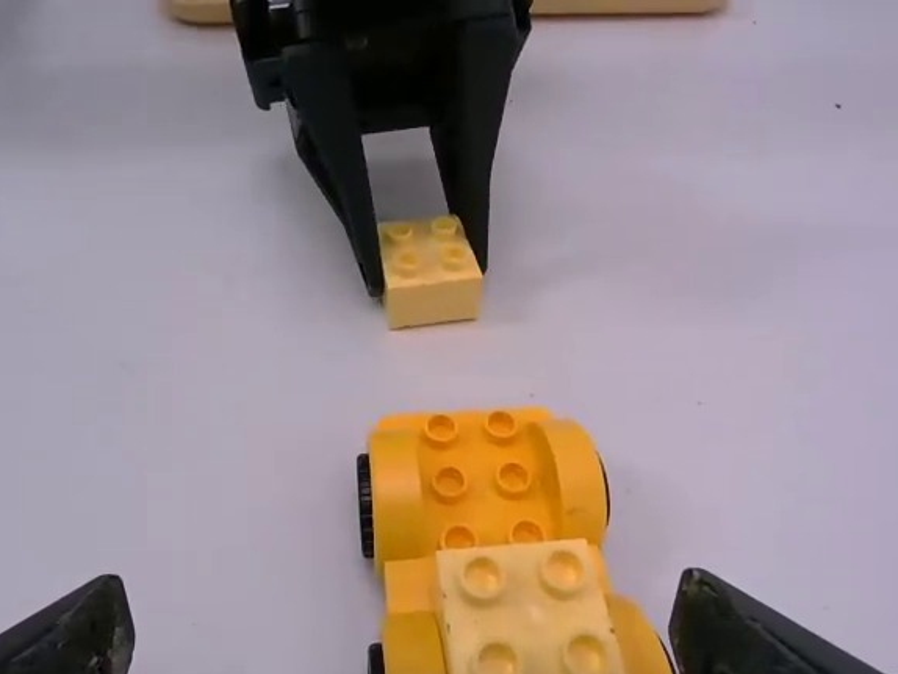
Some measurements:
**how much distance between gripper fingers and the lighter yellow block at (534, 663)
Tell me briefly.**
Around 31 millimetres, I'd say.

